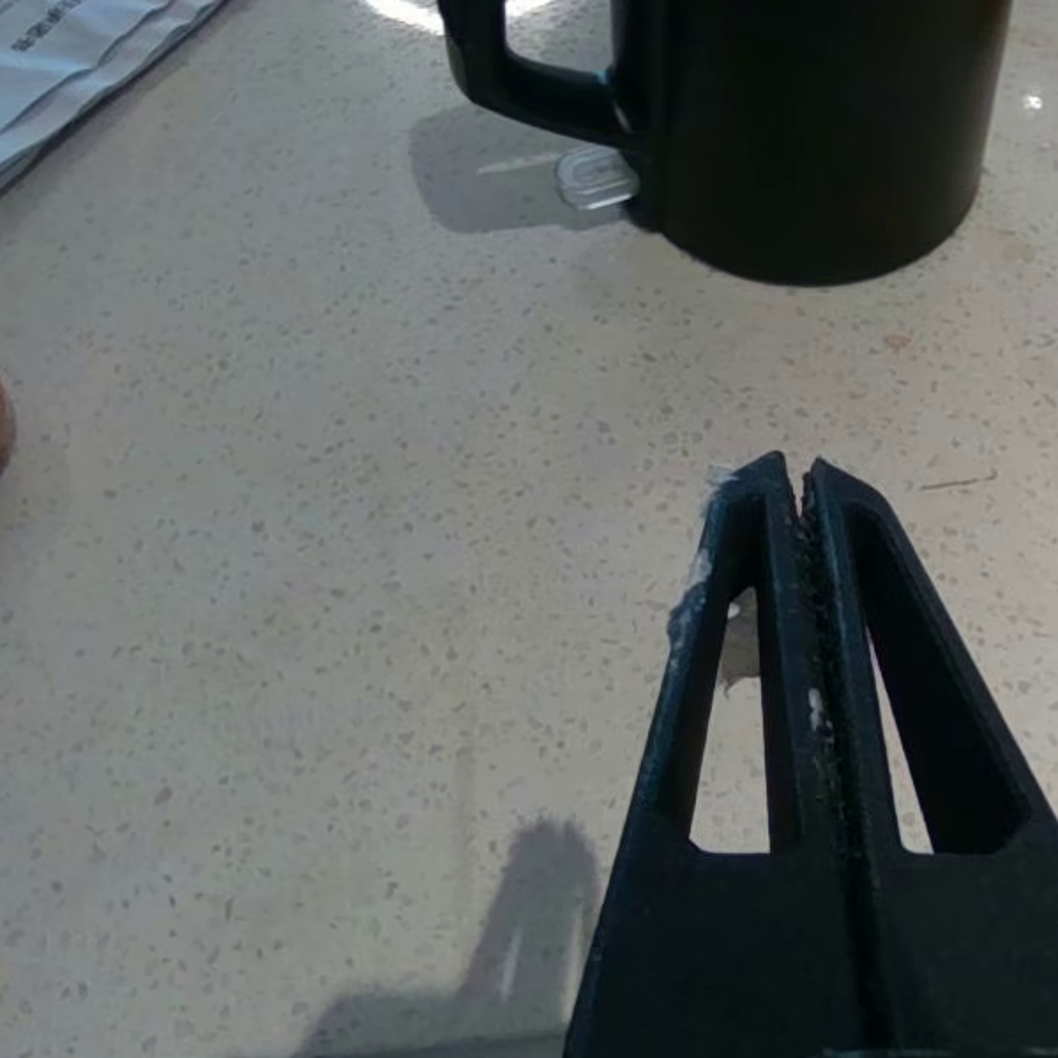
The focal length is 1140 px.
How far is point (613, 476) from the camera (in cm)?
36.6
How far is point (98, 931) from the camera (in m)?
0.298
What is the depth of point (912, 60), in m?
0.335
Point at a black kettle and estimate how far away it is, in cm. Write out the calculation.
Location: (795, 78)
Edges: (461, 93), (993, 93)
Apparent size = 993 - 461 = 532 px
Actual size ~ 16.8 cm
Depth = focal length * actual size / apparent size = 1140 * 16.8 / 532 = 36.0 cm
